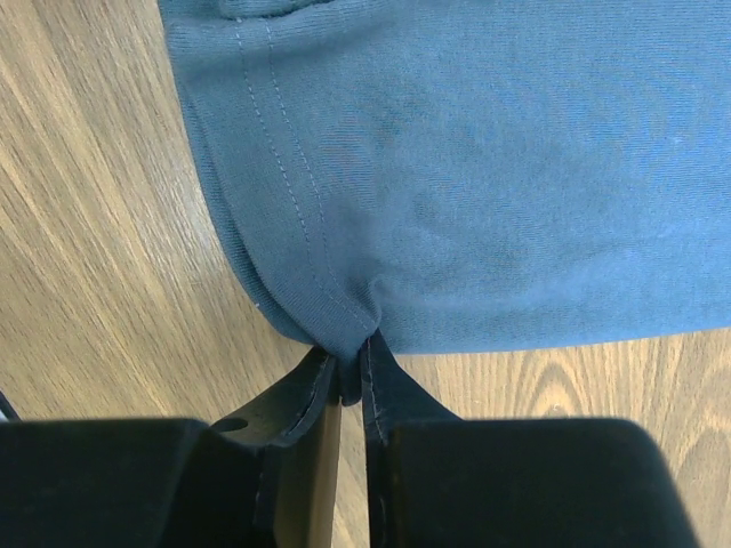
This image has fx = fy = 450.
need distance the hem seen at (288,177) to the point at (616,183)
(Unit: cm) Approx. 9.3 centimeters
Give me the range from the camera to the hem seen at (288,177). (Unit: cm) Approx. 12.4 centimeters
Assess if the point at (507,383) is at a larger distance from the camera than the point at (59,251). Answer yes or no. Yes
Determine the distance from the point at (59,251) to the point at (457,292). (Unit: cm) Approx. 11.3 centimeters
